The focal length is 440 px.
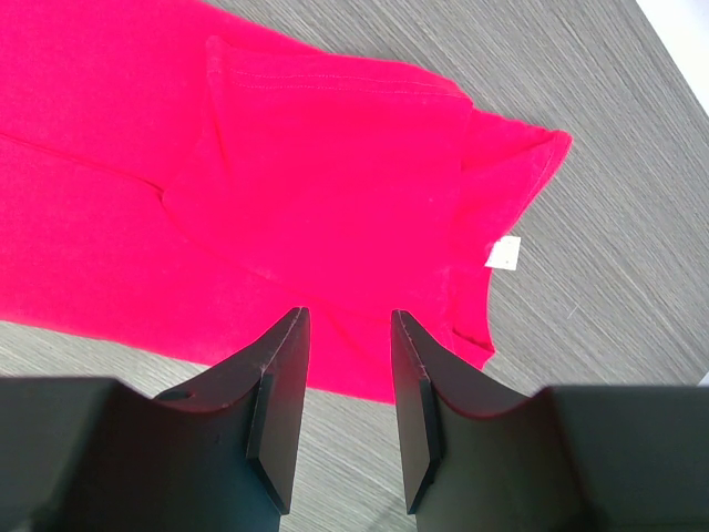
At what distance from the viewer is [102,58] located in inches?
9.44

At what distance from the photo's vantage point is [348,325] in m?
0.31

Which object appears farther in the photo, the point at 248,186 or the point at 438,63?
the point at 438,63

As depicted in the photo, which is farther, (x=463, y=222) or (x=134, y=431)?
(x=463, y=222)

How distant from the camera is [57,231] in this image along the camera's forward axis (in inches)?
9.77

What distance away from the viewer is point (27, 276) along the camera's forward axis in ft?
0.81

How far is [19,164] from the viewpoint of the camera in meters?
0.24

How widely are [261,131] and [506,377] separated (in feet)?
0.89

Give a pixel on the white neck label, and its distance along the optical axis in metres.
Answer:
(504, 252), 0.332 metres

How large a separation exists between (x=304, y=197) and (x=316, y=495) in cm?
22.7

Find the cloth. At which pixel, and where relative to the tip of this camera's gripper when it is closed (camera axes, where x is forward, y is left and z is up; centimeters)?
(322, 167), offset (13.2, 1.9, 8.1)

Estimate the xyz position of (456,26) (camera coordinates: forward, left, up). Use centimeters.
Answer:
(29.6, -6.9, 16.4)

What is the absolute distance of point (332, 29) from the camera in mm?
274

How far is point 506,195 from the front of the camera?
30.3 centimetres

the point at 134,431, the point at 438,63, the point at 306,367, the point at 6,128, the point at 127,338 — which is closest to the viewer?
the point at 134,431

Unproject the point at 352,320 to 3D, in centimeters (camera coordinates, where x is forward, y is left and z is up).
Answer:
(30.9, 0.2, -3.9)

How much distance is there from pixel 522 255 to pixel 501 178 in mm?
75

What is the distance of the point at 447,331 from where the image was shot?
1.088ft

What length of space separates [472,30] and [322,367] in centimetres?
25.8
